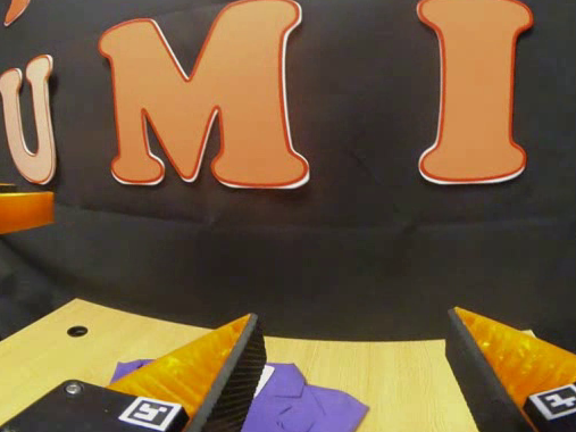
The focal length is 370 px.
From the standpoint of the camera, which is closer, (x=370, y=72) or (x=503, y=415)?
(x=503, y=415)

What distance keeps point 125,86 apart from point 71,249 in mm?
460

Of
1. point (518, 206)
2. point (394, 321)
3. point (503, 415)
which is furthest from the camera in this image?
point (394, 321)

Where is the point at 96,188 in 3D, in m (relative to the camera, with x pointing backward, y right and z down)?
(-0.635, -0.373, -0.047)

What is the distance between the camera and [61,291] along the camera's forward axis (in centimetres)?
84.0

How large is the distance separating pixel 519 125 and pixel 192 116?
47.3 cm

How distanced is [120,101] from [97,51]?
0.395 ft

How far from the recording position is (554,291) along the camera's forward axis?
0.531m

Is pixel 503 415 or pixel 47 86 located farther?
pixel 47 86

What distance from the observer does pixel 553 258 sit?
0.500 metres

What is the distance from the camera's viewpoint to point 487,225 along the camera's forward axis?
0.498 meters

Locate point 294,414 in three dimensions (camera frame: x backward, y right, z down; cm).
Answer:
(-49.4, -0.3, 35.4)

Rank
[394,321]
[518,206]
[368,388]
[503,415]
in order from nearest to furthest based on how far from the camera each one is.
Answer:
[503,415], [518,206], [368,388], [394,321]

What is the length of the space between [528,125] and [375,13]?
0.277 m

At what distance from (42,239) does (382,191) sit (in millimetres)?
797

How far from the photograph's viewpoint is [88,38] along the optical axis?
0.506 m

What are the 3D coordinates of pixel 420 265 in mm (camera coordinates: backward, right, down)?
(-559, 212, 96)

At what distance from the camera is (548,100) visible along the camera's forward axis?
1.264 feet

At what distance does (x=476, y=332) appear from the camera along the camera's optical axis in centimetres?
11.9

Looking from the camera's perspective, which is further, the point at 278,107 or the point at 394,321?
the point at 394,321

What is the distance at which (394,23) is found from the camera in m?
0.390

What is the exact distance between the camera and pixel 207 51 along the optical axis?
1.508 ft

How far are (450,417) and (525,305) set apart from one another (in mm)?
283
